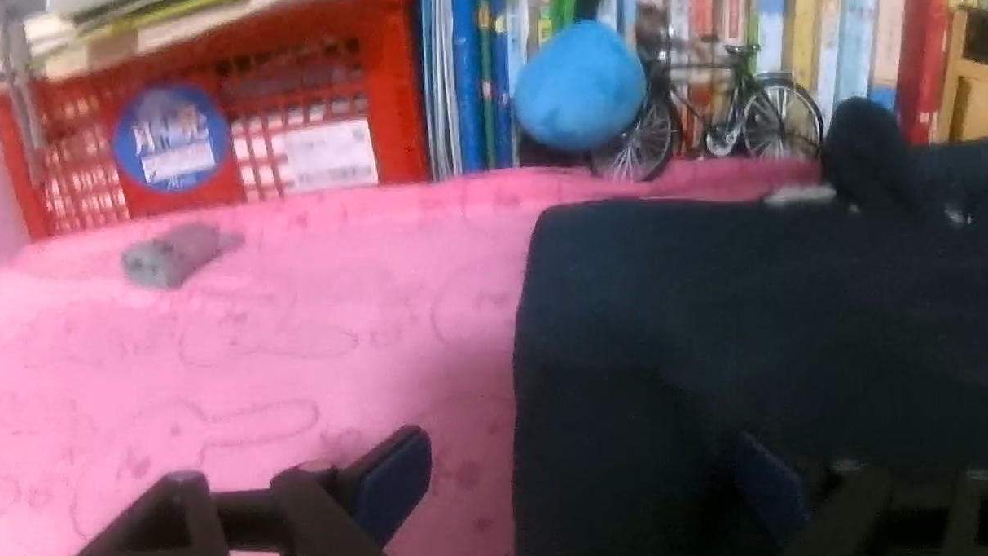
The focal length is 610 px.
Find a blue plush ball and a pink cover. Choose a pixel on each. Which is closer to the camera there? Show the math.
Blue plush ball: pixel (581, 89), depth ≈ 31.6 cm
Pink cover: pixel (364, 313), depth ≈ 25.4 cm
Depths: 25.4 < 31.6
Answer: pink cover
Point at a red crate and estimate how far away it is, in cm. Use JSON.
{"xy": [309, 63], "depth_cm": 31.2}
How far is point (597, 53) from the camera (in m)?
0.313
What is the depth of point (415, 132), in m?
0.343
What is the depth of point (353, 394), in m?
0.210
